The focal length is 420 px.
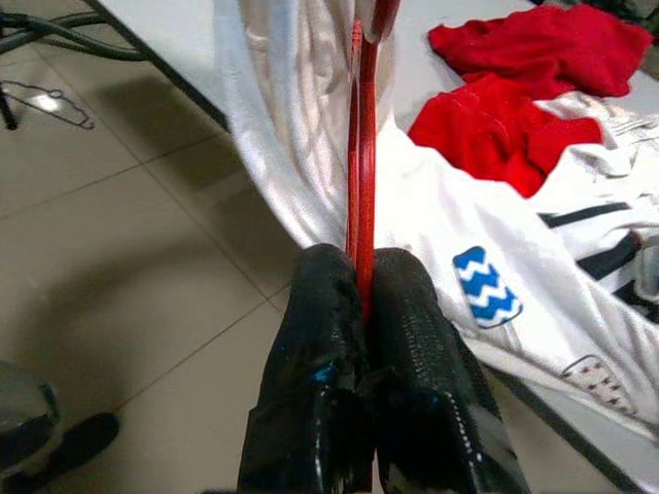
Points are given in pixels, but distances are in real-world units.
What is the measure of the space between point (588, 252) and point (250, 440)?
0.954 feet

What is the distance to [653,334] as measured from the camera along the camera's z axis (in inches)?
10.14

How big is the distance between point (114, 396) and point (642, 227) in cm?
90.0

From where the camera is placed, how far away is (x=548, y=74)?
17.17 inches

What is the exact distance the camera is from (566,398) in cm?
24.6

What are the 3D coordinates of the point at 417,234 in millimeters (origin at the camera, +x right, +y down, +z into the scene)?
(58, -5, 272)

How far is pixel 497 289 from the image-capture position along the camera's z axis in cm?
25.9

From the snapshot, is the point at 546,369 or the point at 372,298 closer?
the point at 372,298

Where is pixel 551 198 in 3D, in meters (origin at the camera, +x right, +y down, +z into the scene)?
(0.160, -0.031, 0.296)

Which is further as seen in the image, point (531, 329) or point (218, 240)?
point (218, 240)

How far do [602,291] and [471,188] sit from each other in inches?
4.12

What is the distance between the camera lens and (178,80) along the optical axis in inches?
13.42

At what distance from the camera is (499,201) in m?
0.285

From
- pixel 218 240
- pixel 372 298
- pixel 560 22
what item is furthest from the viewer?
pixel 218 240

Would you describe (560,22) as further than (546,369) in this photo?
Yes

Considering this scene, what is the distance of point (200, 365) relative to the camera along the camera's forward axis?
2.985 feet

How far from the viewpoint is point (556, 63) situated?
43.9cm

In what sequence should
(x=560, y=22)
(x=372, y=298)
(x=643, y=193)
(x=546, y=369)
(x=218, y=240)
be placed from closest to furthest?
(x=372, y=298) < (x=546, y=369) < (x=643, y=193) < (x=560, y=22) < (x=218, y=240)

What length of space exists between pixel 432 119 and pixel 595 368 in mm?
220

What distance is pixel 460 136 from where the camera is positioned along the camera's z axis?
13.07 inches

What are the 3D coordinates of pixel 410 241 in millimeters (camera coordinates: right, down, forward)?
(53, 0, 269)

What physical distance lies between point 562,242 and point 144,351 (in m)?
0.859

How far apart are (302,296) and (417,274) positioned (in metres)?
0.024
